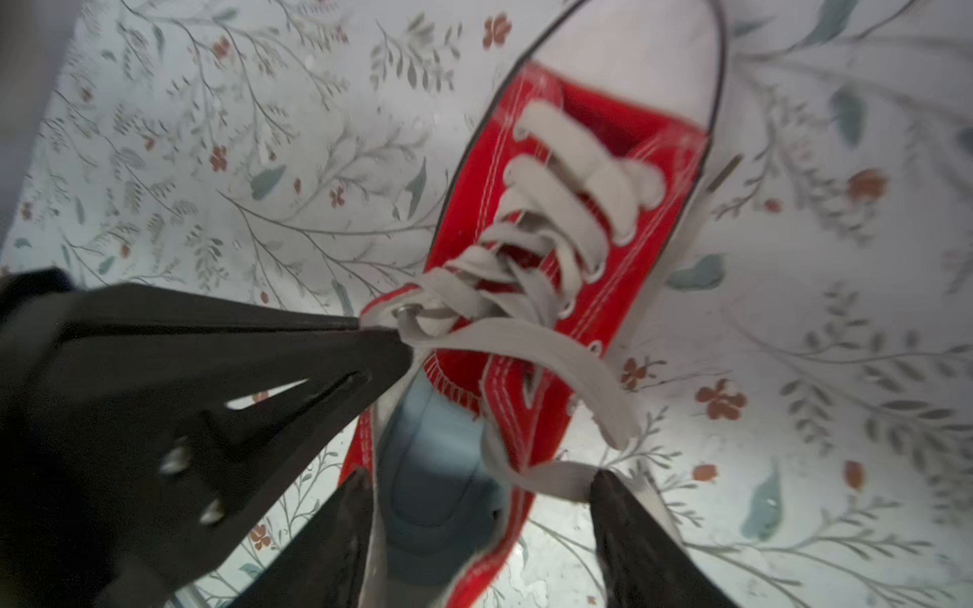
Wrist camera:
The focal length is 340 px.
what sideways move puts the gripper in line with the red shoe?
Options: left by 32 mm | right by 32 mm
right by 32 mm
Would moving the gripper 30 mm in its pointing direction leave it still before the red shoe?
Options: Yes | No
Yes
